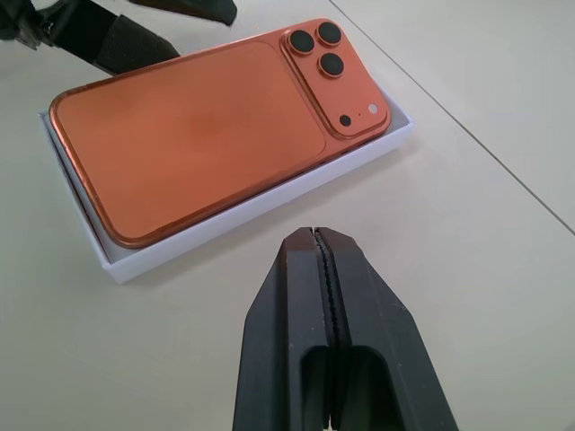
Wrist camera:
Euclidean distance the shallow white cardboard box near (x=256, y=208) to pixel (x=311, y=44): 9 cm
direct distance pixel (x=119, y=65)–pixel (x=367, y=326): 17 cm
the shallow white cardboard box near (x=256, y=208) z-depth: 18 cm
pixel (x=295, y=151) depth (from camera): 17 cm
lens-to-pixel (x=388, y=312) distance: 7 cm
